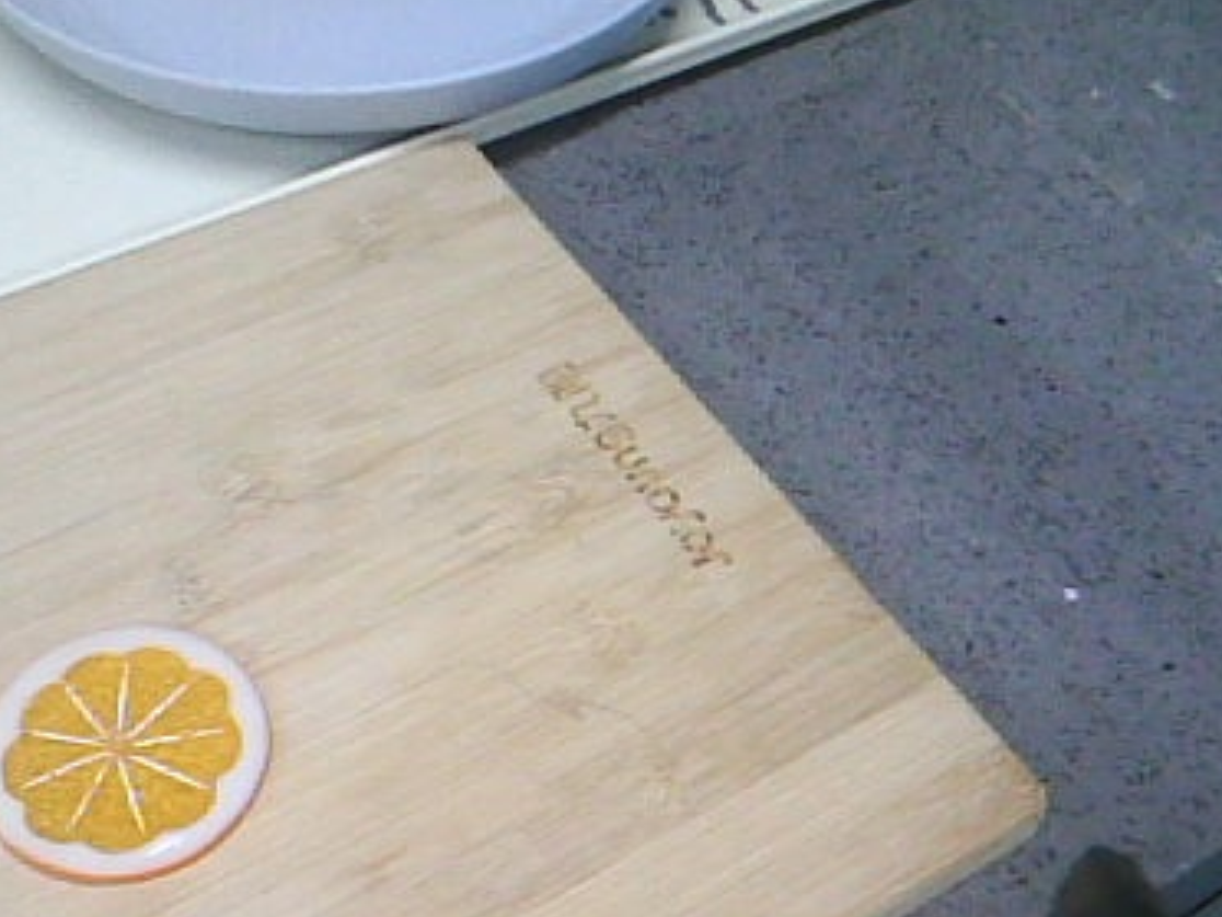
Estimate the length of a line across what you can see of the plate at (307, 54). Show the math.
Actual size ≈ 15.5 cm
Opposite edges: (47, 54), (619, 54)
Apparent size = 619 − 47 = 572 px
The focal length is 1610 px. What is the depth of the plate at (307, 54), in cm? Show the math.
Depth = focal length × actual size ÷ apparent size = 1610 × 15.5 ÷ 572 = 43.6 cm
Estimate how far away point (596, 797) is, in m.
0.327
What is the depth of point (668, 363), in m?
0.408
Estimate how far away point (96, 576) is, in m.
0.350
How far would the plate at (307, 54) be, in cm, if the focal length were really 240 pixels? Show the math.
Depth = focal length × actual size ÷ apparent size = 240 × 15.5 ÷ 572 = 6.5 cm
